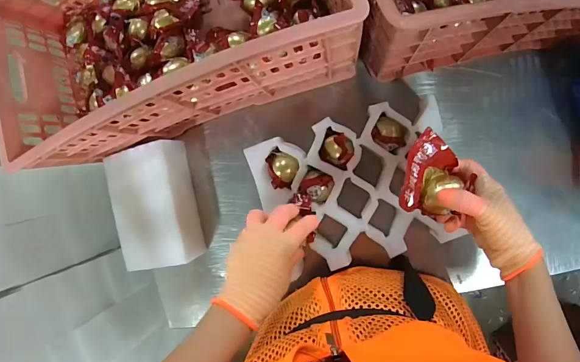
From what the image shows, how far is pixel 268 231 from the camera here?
419mm

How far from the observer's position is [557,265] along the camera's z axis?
521 mm

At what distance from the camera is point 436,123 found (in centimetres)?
47.2

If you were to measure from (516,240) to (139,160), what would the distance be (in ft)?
1.671

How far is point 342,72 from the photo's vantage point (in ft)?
1.775

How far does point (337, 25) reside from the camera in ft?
1.071

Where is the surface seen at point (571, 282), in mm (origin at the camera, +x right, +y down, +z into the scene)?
(1150, 323, 1155)

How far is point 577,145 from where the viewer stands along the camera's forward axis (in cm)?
50.8

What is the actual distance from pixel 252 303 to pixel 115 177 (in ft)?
1.014

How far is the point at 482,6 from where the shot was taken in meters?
0.292

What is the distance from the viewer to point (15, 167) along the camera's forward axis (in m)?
0.374

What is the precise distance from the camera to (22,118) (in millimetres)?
418

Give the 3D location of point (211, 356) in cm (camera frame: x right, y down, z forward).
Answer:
(-8.3, 18.7, 36.3)

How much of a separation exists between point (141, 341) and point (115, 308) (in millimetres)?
112

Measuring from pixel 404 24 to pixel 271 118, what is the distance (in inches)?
11.85

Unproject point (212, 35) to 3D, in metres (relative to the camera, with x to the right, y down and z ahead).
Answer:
(-0.110, -0.224, 0.530)

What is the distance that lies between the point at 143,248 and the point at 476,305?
1.151 meters
